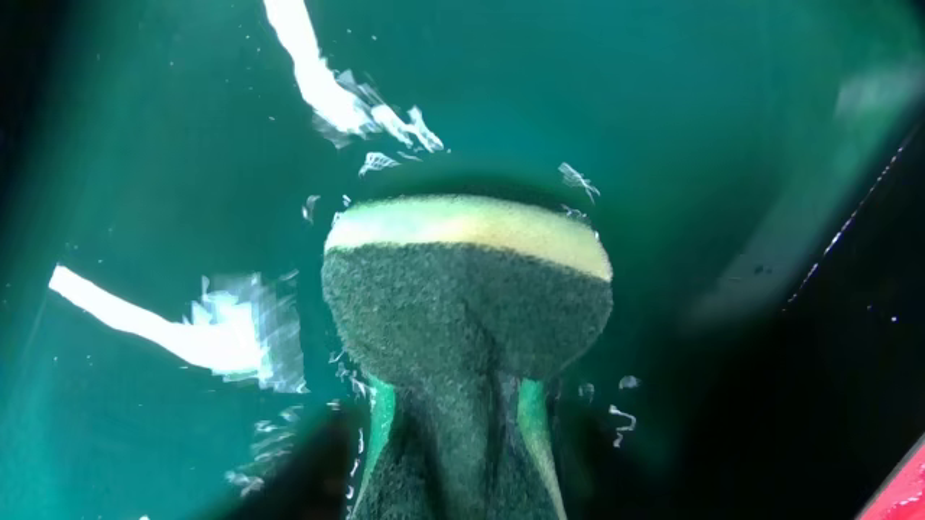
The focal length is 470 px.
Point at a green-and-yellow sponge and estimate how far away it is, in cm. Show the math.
Location: (463, 305)
Endpoints: (349, 356), (581, 356)
Size in the image = 581 - 349 = 232 px
Actual size: about 4.4 cm
Depth = focal length * actual size / size in the image = 470 * 4.4 / 232 = 8.9 cm
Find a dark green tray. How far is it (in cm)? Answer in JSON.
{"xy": [146, 174], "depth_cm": 10.8}
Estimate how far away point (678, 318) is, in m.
0.114
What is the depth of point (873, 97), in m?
0.103
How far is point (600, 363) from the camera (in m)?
0.117
